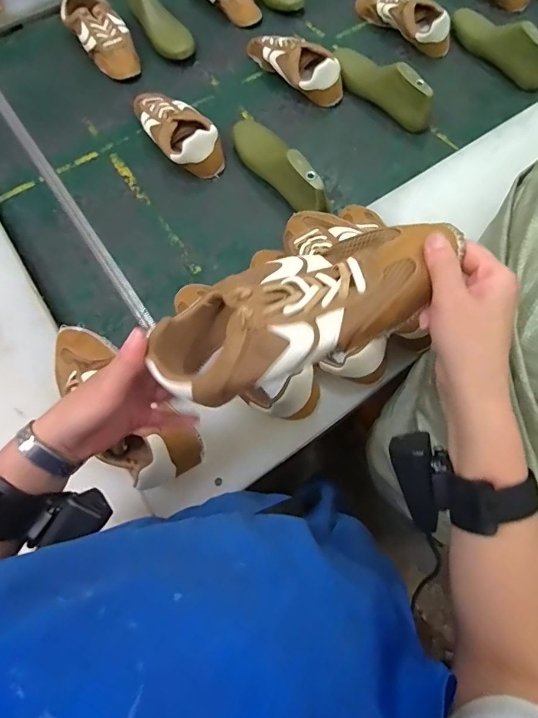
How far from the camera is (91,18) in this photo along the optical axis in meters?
0.862

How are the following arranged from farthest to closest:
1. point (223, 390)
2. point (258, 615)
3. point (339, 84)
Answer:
point (339, 84)
point (223, 390)
point (258, 615)

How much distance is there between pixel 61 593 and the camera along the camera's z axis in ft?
0.749

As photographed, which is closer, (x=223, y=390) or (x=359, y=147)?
(x=223, y=390)

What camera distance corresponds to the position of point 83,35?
0.863m

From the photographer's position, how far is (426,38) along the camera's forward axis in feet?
2.687

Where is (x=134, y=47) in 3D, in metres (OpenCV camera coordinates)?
(-0.278, -0.654, 0.880)

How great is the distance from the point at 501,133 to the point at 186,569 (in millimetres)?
832

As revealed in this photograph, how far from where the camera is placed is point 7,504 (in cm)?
34.5

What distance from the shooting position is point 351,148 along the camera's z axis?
0.781 m

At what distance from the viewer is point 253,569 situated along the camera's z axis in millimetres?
259

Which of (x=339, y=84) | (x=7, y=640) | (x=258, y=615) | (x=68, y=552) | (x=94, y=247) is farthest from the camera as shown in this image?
(x=339, y=84)

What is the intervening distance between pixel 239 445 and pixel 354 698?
0.370 m

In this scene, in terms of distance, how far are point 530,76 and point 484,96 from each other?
0.289ft

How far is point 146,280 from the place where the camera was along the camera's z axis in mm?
725

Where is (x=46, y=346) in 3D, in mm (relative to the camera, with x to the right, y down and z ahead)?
(-309, -21, 642)

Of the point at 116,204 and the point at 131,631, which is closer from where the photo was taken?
the point at 131,631

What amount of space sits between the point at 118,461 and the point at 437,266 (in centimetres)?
44.3

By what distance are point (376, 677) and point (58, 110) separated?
1.037 meters

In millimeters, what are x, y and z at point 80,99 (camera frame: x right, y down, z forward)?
(-376, -523, 863)

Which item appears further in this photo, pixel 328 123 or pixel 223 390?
pixel 328 123

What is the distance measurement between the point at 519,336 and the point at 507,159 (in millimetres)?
454

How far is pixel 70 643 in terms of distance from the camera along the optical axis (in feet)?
0.671
